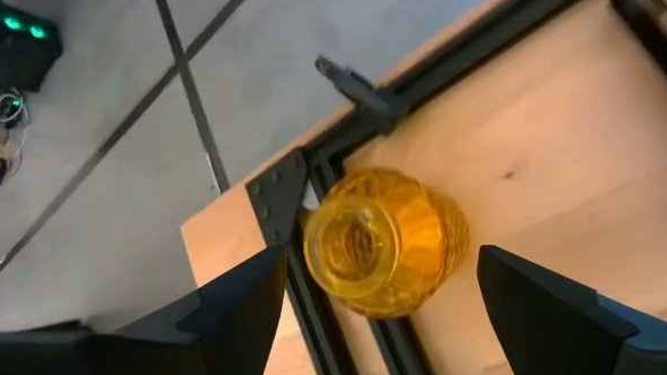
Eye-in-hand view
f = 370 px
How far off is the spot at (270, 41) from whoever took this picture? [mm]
1450

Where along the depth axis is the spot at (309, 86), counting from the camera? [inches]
52.4

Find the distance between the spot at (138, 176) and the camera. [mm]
1883

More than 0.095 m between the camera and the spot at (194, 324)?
No.

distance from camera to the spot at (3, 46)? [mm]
2366

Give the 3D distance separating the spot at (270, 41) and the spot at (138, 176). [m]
0.994

